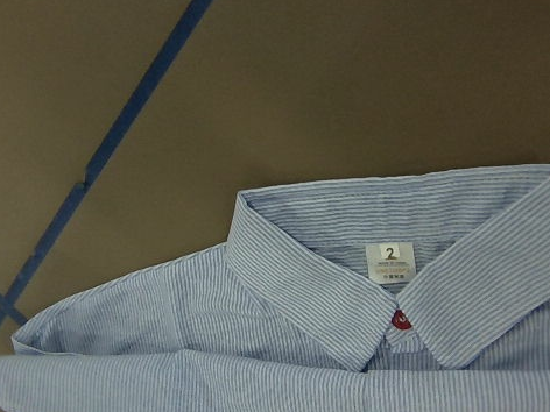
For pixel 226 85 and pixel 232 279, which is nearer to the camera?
pixel 226 85

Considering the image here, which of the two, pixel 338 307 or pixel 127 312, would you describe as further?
pixel 127 312

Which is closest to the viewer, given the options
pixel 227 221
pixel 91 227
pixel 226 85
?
pixel 226 85

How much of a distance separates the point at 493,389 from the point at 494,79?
16.2cm

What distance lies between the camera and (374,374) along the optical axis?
1.022ft

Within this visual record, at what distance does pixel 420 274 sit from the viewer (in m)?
0.297

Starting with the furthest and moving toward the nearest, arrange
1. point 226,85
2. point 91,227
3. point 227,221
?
point 91,227, point 227,221, point 226,85

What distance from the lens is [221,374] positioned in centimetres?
34.0

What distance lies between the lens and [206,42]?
300 mm

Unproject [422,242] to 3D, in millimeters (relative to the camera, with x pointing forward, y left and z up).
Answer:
(295, -79, -20)

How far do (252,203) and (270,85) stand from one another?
0.069 m

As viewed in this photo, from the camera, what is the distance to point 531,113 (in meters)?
0.264

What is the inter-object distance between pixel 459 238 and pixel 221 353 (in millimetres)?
163

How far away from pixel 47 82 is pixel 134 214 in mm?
99

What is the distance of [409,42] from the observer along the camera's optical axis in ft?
0.890

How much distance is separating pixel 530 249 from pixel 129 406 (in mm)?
267

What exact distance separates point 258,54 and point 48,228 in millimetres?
185

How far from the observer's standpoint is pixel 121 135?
0.327m

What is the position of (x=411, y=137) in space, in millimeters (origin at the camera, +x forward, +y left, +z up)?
(283, -71, 35)

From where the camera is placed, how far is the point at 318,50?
0.285 metres

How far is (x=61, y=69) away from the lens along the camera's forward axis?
1.072 ft

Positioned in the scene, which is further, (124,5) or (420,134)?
(124,5)

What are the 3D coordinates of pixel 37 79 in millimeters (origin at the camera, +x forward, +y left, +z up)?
(332, 149, 80)
